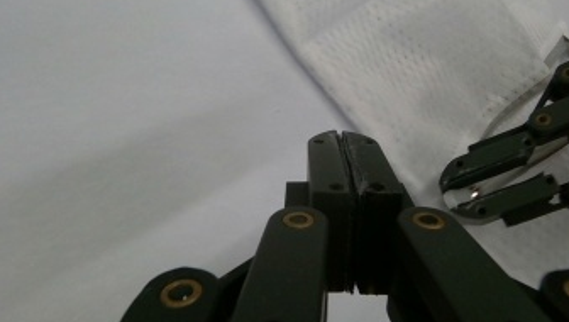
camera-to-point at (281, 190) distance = 158 millimetres
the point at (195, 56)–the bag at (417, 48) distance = 135 millimetres
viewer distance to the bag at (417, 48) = 219 millimetres
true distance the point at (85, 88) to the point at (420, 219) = 127 millimetres
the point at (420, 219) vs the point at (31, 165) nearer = the point at (420, 219)
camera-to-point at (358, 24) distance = 203 millimetres
